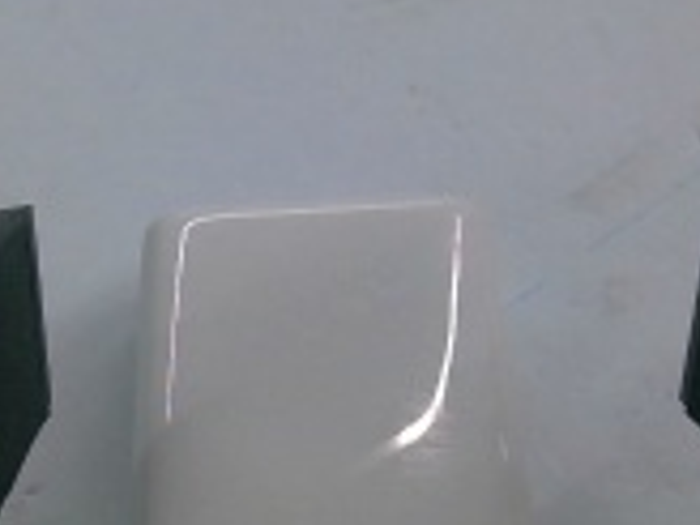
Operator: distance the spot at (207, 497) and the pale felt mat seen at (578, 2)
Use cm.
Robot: Approx. 12.4 centimeters.
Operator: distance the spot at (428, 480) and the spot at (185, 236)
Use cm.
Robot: Approx. 4.5 centimeters.
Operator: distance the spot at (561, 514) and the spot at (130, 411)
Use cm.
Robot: Approx. 6.5 centimeters.
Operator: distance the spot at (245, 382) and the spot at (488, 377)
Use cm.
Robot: Approx. 3.0 centimeters.
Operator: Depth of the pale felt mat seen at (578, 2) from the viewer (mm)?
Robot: Approx. 182 millimeters.
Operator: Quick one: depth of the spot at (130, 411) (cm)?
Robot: Approx. 14.0 centimeters.
